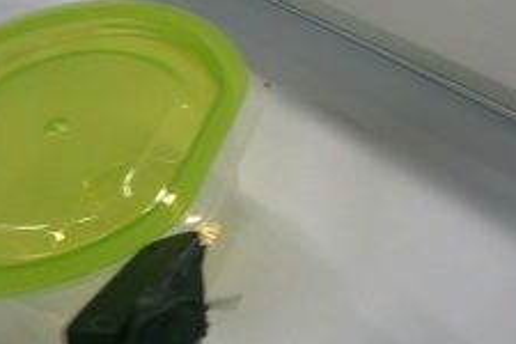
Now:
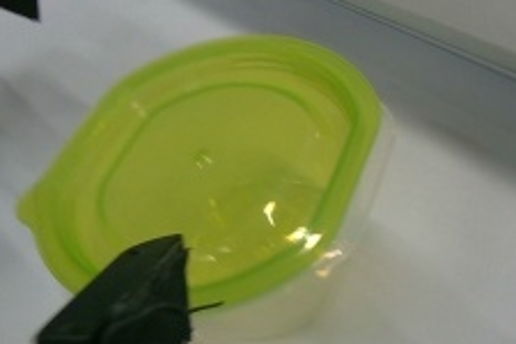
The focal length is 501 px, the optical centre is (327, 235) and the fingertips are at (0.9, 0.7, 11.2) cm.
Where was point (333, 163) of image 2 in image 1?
[196, 131]
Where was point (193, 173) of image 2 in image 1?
[45, 142]
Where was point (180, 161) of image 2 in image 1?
[30, 130]
